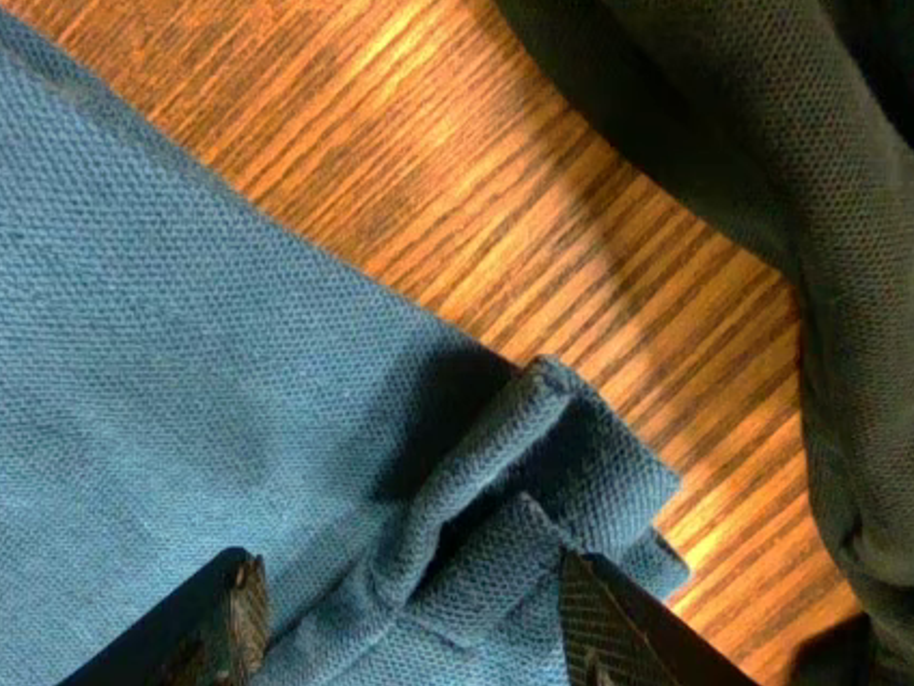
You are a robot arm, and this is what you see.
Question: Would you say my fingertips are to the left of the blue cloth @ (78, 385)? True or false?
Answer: False

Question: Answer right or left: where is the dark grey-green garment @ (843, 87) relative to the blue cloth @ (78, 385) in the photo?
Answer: right

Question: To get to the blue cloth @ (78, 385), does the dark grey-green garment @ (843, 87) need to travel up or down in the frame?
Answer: down

